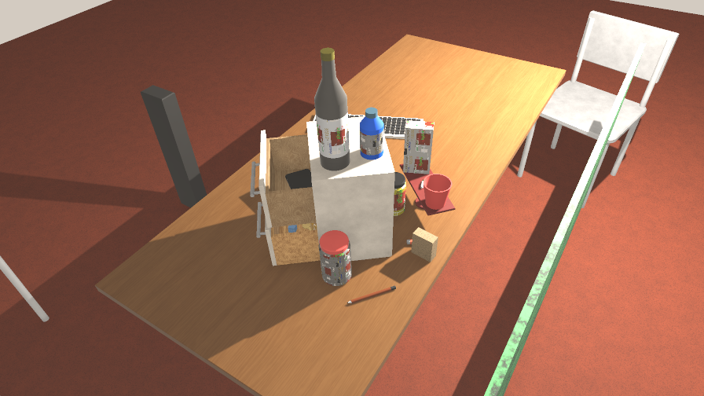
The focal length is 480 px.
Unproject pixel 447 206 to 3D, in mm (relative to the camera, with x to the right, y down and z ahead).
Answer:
(286, 25, 1450)

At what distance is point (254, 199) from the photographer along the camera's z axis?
161.6 cm

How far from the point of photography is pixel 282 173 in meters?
1.456

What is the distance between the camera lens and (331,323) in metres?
1.255

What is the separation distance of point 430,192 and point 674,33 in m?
1.708

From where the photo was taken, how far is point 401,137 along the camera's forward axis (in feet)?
6.032

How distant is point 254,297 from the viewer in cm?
132.3

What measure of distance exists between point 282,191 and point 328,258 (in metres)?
0.213

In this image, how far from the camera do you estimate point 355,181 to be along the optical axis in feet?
3.954

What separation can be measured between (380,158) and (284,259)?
41.0 cm

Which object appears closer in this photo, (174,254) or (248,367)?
(248,367)

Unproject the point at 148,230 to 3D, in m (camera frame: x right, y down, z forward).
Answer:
(-1.097, 0.176, 2.608)

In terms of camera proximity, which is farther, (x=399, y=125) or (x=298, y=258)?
(x=399, y=125)

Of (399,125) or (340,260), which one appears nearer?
(340,260)

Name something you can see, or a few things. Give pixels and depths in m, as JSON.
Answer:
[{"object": "bottle", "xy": [331, 116], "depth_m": 1.107}, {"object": "jar", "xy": [335, 258], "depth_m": 1.256}, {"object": "box", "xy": [424, 244], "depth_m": 1.364}]

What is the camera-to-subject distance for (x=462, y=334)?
208.2 centimetres

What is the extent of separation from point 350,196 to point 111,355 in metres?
1.475

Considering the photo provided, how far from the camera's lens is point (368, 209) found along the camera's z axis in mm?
1276
